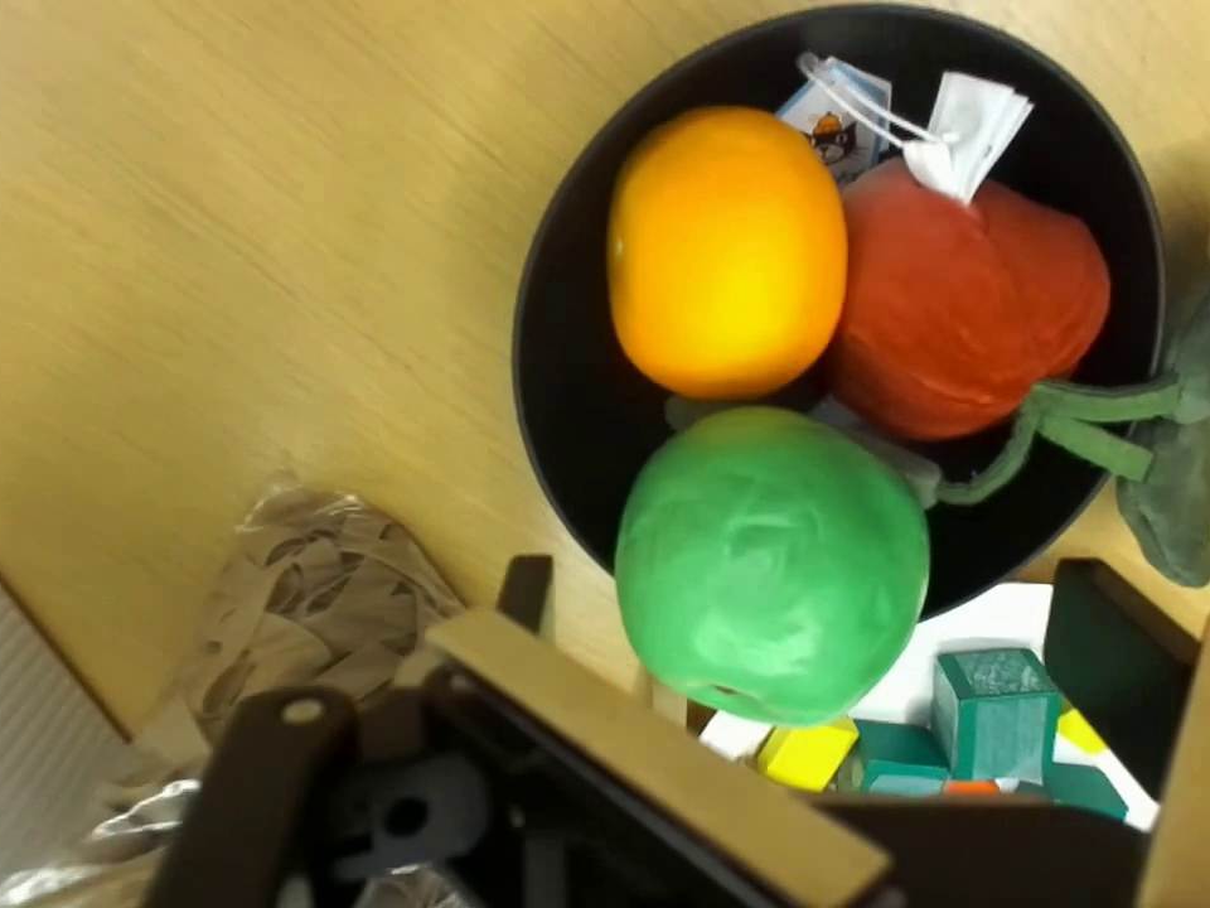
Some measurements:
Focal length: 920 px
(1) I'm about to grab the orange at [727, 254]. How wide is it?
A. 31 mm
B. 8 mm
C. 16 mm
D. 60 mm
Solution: D. 60 mm
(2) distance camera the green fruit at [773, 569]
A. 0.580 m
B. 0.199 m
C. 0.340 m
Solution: B. 0.199 m
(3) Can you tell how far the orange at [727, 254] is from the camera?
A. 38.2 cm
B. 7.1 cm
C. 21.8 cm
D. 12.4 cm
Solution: C. 21.8 cm
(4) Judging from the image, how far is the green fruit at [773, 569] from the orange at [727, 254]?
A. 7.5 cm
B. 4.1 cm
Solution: A. 7.5 cm
